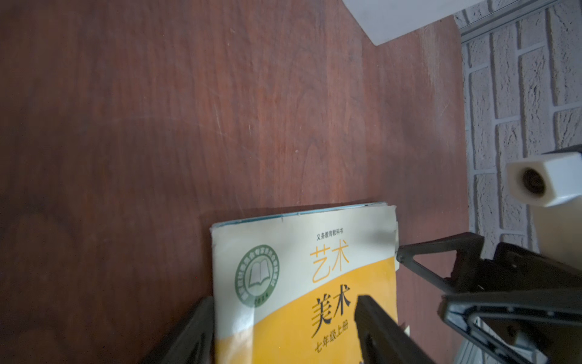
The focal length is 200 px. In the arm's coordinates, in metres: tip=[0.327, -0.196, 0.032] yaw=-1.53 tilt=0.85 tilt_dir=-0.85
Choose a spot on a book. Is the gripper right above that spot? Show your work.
Book: pixel (296, 264)
Spot straight below the gripper: (261, 282)
Gap right in the image: about 0.025 m
Gap up in the image: about 0.004 m
Image right, in the arm's axes = (cos(yaw), sin(yaw)) = (cos(-1.53), sin(-1.53)) = (0.041, -0.999)
Image up, in the arm's axes = (-sin(yaw), cos(yaw)) = (0.999, 0.041)
Move = gap right * image right + gap up * image up = 0.025 * (0.041, -0.999) + 0.004 * (0.999, 0.041) = (0.005, -0.025) m
New position = tip + move = (0.327, -0.196) + (0.005, -0.025) = (0.332, -0.221) m
Length of the move = sqrt(0.005^2 + (-0.025)^2) = 0.025 m
Lined up (within 0.02 m)? 0.025 >= 0.02, so no
